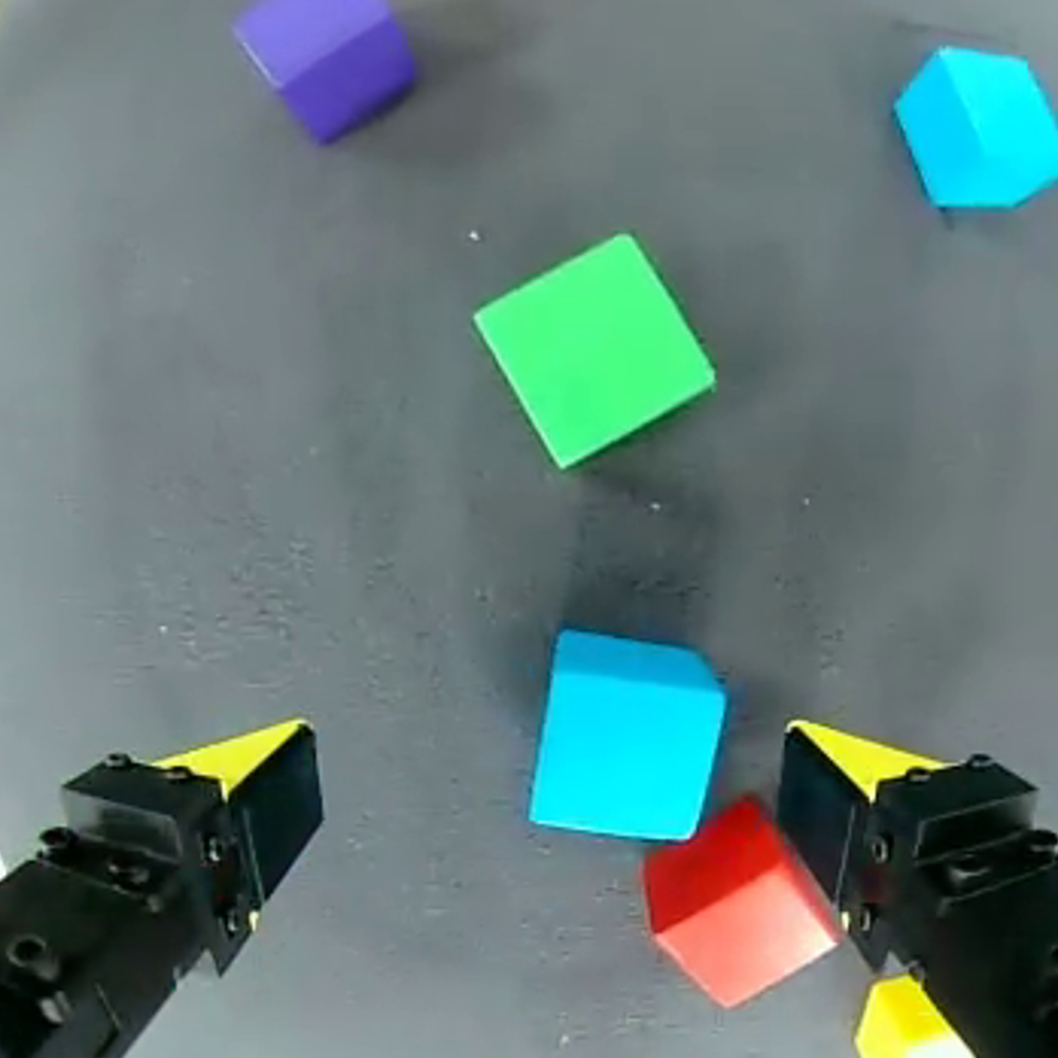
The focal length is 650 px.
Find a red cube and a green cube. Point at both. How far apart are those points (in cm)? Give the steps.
Red cube: at (737, 901), depth ≈ 10.0 cm
Green cube: at (594, 351), depth ≈ 10.0 cm
Gap in the image plane ≈ 10.1 cm
Depth gap = 10.0 - 10.0 = 0.0 cm
Straight-line distance = √(gap in the image plane² + depth gap²) = √(10.1² + 0.0²) = 10.1 cm
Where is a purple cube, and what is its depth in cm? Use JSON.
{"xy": [323, 44], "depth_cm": 10.2}
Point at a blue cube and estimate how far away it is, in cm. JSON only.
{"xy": [633, 734], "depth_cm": 9.9}
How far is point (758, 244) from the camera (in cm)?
12.9
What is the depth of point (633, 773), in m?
0.10
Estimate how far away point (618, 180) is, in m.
0.13
